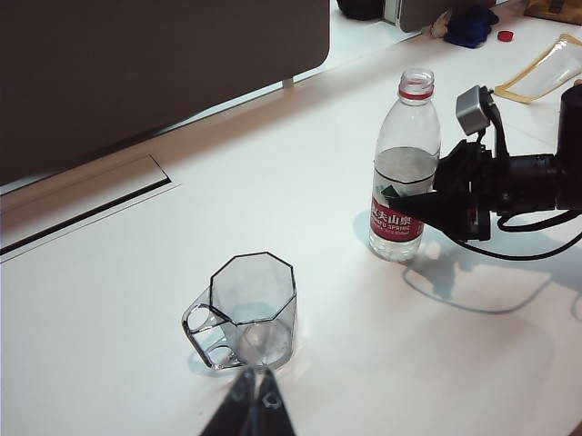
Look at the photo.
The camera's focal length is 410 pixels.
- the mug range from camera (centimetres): 44.3
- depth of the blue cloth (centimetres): 94.8
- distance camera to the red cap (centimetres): 95.9
